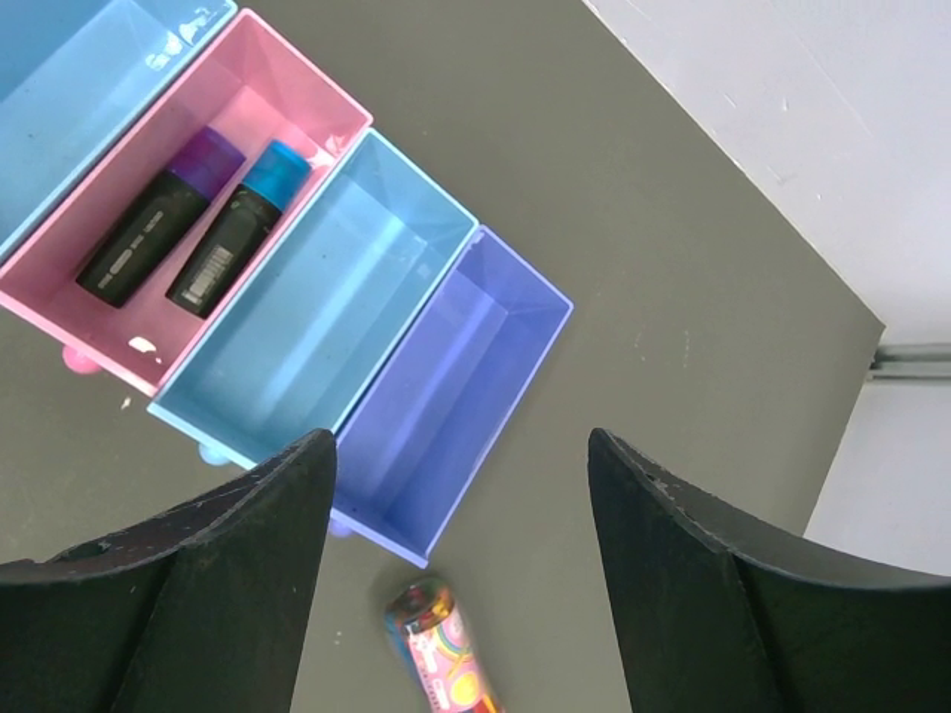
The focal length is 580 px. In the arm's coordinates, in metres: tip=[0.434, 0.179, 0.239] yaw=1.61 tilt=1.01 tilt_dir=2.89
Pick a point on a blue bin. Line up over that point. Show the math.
Blue bin: at (302, 340)
Going straight down, the gripper lands at: (310, 417)
Offset right in the image ≈ -0.006 m
Offset up in the image ≈ 0.044 m
Image right, in the arm's axes = (cos(yaw), sin(yaw)) = (cos(1.61), sin(1.61)) = (-0.039, 0.999)
Image up, in the arm's axes = (-sin(yaw), cos(yaw)) = (-0.999, -0.039)
Move = offset right × image right + offset up × image up = -0.006 × (-0.039, 0.999) + 0.044 × (-0.999, -0.039) = (-0.044, -0.008) m
Goal = tip + move = (0.434, 0.179) + (-0.044, -0.008) = (0.390, 0.171) m
Length of the move = √((-0.044)² + (-0.008)²) = 0.045 m
Lined up before the move (within 0.02 m)? 0.045 ≥ 0.02, so no
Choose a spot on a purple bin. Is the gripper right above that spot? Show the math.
Purple bin: at (418, 438)
Going straight down, the gripper lands at: (310, 417)
Offset right in the image ≈ 0.067 m
Offset up in the image ≈ -0.014 m
Image right, in the arm's axes = (cos(yaw), sin(yaw)) = (cos(1.61), sin(1.61)) = (-0.039, 0.999)
Image up, in the arm's axes = (-sin(yaw), cos(yaw)) = (-0.999, -0.039)
Move = offset right × image right + offset up × image up = 0.067 × (-0.039, 0.999) + (-0.014) × (-0.999, -0.039) = (0.011, 0.067) m
Goal = tip + move = (0.434, 0.179) + (0.011, 0.067) = (0.445, 0.246) m
Length of the move = √(0.011² + 0.067²) = 0.068 m
Lined up (within 0.02 m)? 0.068 ≥ 0.02, so no
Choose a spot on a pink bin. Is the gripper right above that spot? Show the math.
Pink bin: at (253, 88)
Going straight down, the gripper lands at: (310, 417)
Offset right in the image ≈ -0.040 m
Offset up in the image ≈ 0.186 m
Image right, in the arm's axes = (cos(yaw), sin(yaw)) = (cos(1.61), sin(1.61)) = (-0.039, 0.999)
Image up, in the arm's axes = (-sin(yaw), cos(yaw)) = (-0.999, -0.039)
Move = offset right × image right + offset up × image up = -0.040 × (-0.039, 0.999) + 0.186 × (-0.999, -0.039) = (-0.184, -0.047) m
Goal = tip + move = (0.434, 0.179) + (-0.184, -0.047) = (0.250, 0.132) m
Length of the move = √((-0.184)² + (-0.047)²) = 0.190 m
Lined up (within 0.02 m)? 0.190 ≥ 0.02, so no
